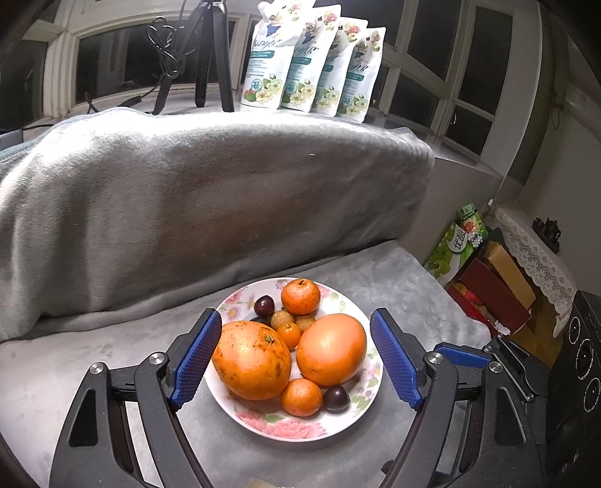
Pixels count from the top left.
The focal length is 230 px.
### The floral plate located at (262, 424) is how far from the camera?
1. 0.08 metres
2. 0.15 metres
2

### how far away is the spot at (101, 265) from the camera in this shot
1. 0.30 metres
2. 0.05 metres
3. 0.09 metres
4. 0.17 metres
4

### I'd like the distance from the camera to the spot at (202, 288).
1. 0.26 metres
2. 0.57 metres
1

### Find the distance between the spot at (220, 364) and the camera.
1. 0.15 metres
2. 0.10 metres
1

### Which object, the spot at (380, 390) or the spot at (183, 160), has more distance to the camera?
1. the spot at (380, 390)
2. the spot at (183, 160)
1

